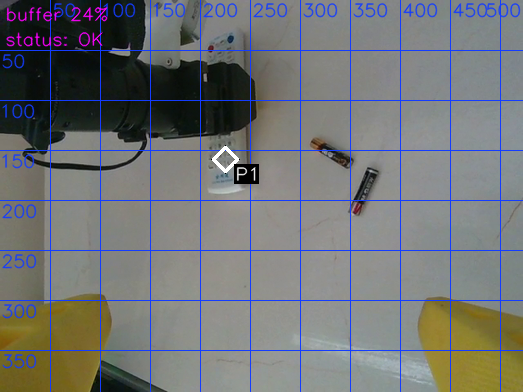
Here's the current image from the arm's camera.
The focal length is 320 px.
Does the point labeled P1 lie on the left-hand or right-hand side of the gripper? Left.
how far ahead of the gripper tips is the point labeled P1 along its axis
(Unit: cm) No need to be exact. Around 26 cm.
